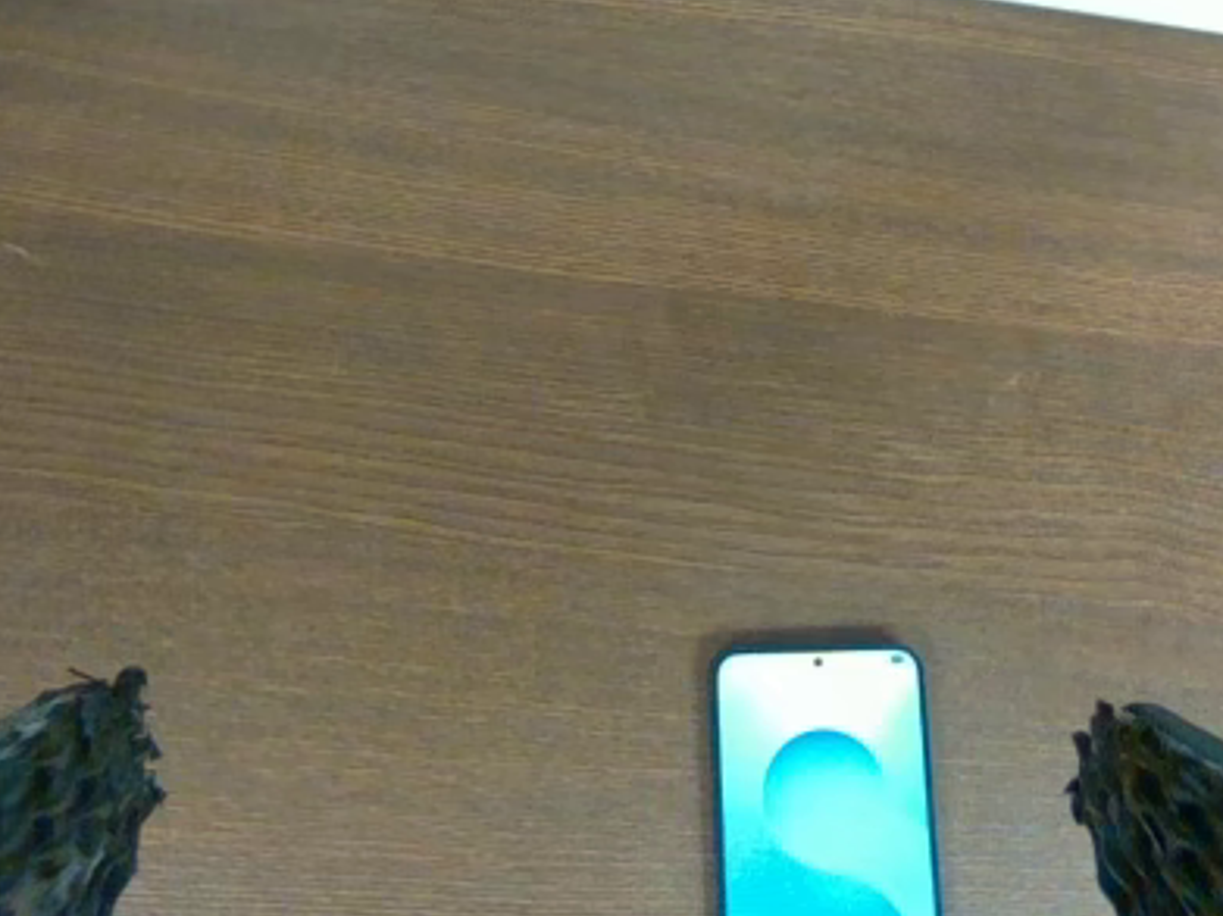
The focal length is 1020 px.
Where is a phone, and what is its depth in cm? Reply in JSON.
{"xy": [824, 742], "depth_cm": 35.0}
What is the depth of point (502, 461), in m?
0.371
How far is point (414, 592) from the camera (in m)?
0.357
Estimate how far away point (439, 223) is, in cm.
39.0
